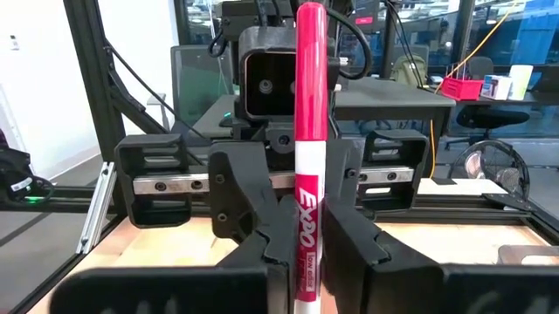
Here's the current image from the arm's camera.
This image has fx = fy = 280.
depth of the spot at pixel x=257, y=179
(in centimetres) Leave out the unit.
14.1

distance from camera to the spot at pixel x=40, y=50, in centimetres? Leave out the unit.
240.7

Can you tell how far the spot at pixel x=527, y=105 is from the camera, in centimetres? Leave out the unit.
199.2

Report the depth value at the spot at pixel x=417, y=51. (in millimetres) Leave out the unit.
3239

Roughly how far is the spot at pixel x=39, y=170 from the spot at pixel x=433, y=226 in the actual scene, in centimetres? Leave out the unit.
312.0

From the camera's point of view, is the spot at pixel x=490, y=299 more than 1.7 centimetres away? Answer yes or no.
Yes.

